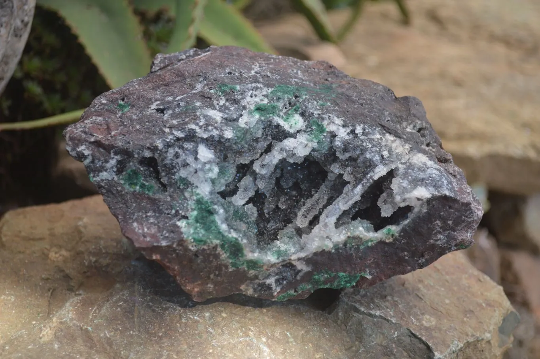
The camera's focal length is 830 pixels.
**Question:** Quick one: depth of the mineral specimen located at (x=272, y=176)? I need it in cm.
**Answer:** From the viewpoint of this photo, the mineral specimen located at (x=272, y=176) is 34.7 centimetres away.

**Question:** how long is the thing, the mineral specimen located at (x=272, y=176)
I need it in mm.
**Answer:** Tip to tip, the mineral specimen located at (x=272, y=176) measures about 175 millimetres.

